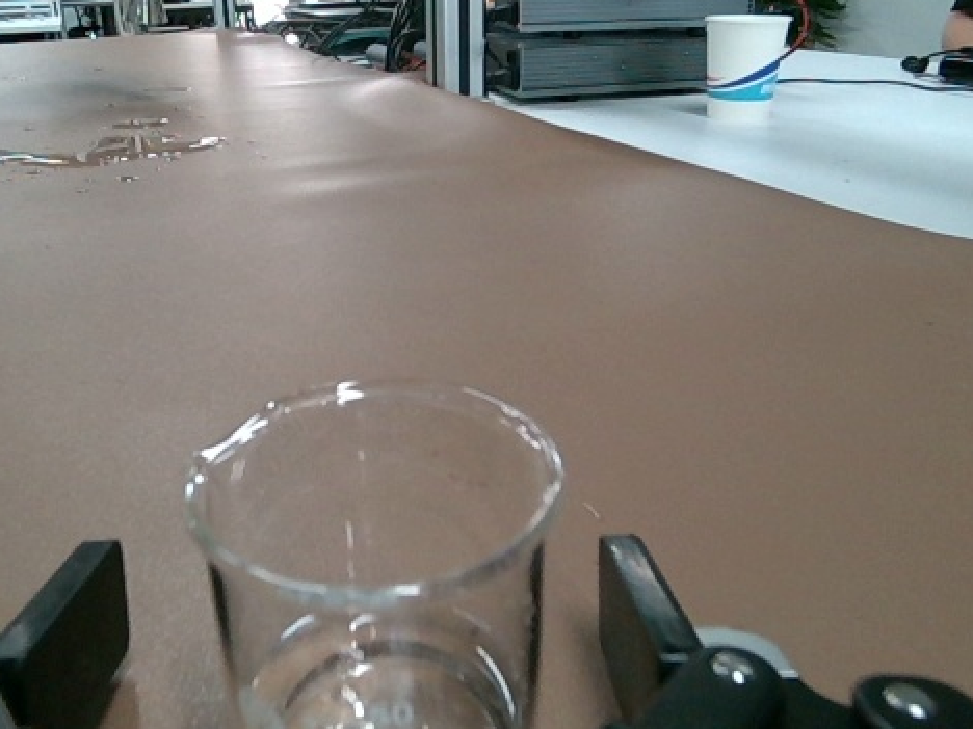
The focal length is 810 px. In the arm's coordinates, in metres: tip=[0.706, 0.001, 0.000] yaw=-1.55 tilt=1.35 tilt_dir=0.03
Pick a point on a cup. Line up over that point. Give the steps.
Cup: at (369, 520)
Where the gripper would land: (366, 576)
Error right in the image ≈ -0.001 m
Error up in the image ≈ 0.019 m
Image right, in the arm's axes = (cos(yaw), sin(yaw)) = (cos(-1.55), sin(-1.55)) = (0.021, -1.000)
Image up, in the arm's axes = (-sin(yaw), cos(yaw)) = (1.000, 0.021)
Move = error right * image right + error up * image up = -0.001 * (0.021, -1.000) + 0.019 * (1.000, 0.021) = (0.019, 0.001) m
New position = tip + move = (0.706, 0.001) + (0.019, 0.001) = (0.725, 0.002) m
Length of the move = sqrt(0.019^2 + 0.001^2) = 0.019 m
Lined up before moving (within 0.02 m)? 0.019 < 0.02, so yes
